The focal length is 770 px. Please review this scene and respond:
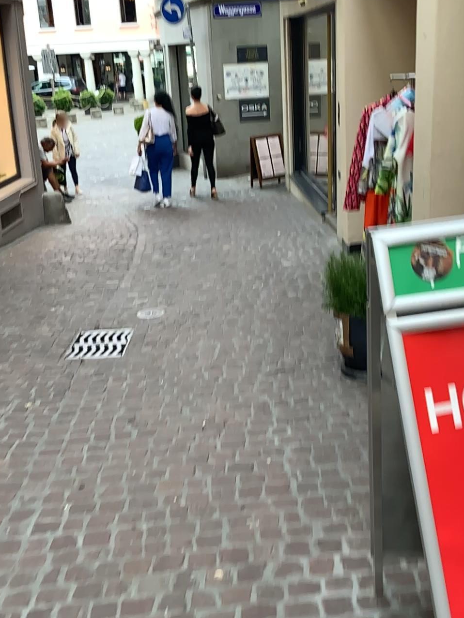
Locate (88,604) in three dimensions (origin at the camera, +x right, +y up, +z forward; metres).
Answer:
(-0.43, -0.90, 2.37)

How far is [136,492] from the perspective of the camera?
3016 mm

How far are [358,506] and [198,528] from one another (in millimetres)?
581

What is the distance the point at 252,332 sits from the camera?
490 centimetres

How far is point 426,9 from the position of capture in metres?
3.61

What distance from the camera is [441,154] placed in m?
3.66

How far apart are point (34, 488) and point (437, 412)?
6.35 feet

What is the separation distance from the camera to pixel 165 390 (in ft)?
13.2

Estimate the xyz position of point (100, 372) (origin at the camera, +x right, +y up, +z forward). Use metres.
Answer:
(-0.74, -0.36, 4.36)

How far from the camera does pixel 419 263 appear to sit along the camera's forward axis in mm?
1727

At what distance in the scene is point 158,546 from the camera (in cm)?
264

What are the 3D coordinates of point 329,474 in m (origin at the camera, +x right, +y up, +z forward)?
(0.38, -0.65, 3.04)

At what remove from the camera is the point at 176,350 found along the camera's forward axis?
15.3 ft

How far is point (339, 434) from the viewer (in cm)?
339

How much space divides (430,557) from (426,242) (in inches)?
27.4
